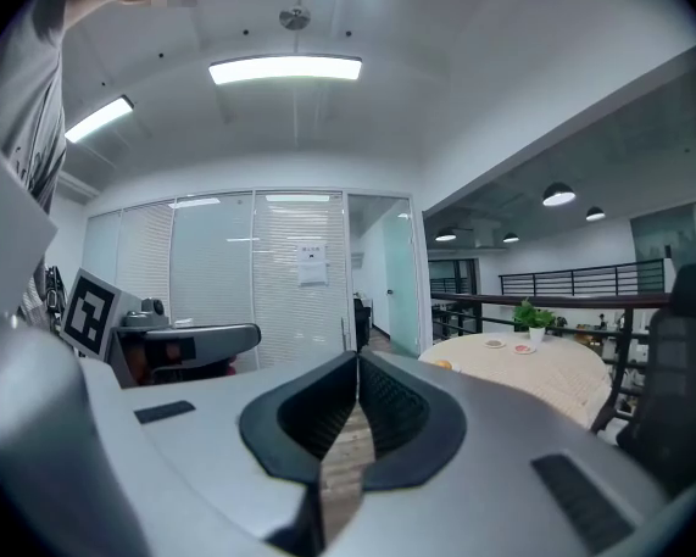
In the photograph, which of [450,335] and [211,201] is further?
[450,335]

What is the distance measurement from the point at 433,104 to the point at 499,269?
7394 millimetres

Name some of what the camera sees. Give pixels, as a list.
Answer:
- plant [528,317]
- table [535,366]

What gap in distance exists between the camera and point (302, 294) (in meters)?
2.069

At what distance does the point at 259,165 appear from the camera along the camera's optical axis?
6.542 ft

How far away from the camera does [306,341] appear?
2.059 metres

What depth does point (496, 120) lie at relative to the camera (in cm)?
98.4

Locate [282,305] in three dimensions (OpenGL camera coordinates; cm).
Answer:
(-74.3, -30.8, -202.3)

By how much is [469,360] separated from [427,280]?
1.572 m

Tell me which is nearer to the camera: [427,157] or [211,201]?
[211,201]

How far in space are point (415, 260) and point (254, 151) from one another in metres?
2.616

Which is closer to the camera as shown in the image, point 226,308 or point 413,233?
point 226,308

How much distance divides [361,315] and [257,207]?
1848 mm

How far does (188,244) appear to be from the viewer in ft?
5.992

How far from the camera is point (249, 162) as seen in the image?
1.971 m

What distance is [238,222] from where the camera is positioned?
76.63 inches

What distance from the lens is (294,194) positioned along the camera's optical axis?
6.815ft

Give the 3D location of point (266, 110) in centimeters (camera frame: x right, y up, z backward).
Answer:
(-121.3, 236.9, -190.9)
